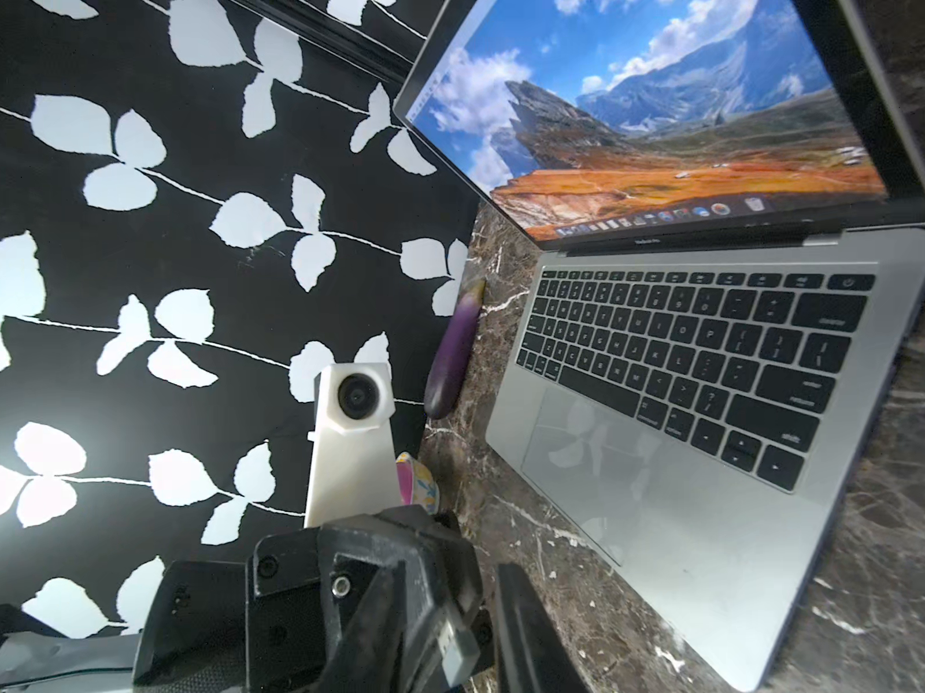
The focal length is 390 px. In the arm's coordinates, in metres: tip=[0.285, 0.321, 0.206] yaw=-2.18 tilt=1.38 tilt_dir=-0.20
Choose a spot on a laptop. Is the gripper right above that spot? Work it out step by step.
Laptop: at (687, 142)
Going straight down, the gripper lands at: (868, 624)
Gap right in the picture ≈ 0.064 m, after correcting for the viewing angle (in raw pixels, the point is left of the landing spot)
Gap up in the picture ≈ 0.185 m
Picture right, in the arm's axes = (cos(yaw), sin(yaw)) = (cos(-2.18), sin(-2.18)) = (-0.572, -0.820)
Picture up, in the arm's axes = (-sin(yaw), cos(yaw)) = (0.820, -0.572)
Move = gap right × picture right + gap up × picture up = 0.064 × (-0.572, -0.820) + 0.185 × (0.820, -0.572) = (0.115, -0.158) m
Target = tip + move = (0.285, 0.321) + (0.115, -0.158) = (0.400, 0.163) m
Length of the move = √(0.115² + (-0.158)²) = 0.195 m
Lined up (within 0.02 m)? 0.195 ≥ 0.02, so no
